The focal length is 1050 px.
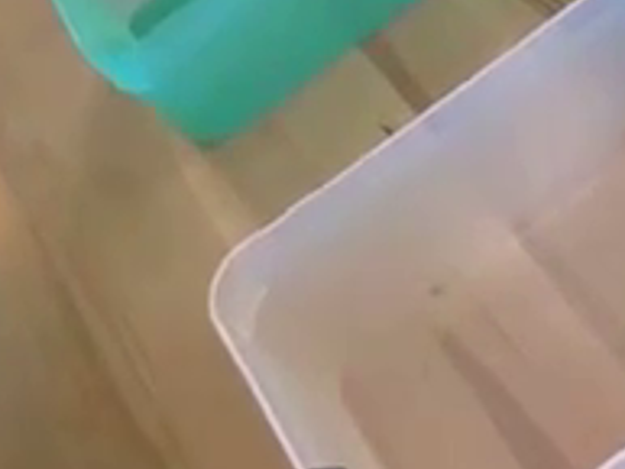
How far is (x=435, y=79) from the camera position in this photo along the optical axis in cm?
41.3

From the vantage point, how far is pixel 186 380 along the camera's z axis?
0.393 m

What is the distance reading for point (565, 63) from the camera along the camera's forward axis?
1.058 ft

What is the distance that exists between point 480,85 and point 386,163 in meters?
0.036

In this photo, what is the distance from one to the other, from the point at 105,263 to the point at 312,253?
138mm

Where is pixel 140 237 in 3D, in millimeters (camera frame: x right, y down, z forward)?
(-66, 2, 439)

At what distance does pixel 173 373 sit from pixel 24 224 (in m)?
0.116

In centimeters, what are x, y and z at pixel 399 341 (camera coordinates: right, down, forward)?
(3.1, 3.7, 35.9)

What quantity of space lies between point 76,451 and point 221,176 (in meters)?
0.121

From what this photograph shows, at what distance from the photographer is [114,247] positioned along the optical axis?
1.452 ft

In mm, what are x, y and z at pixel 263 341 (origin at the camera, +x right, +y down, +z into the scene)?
(-14, 33, 331)

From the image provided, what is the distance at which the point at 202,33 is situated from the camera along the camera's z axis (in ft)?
1.329

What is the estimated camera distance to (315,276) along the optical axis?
33.7cm

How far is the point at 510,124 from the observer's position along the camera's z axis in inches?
12.98

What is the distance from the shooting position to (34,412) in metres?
0.417

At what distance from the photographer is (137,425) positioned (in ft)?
1.286
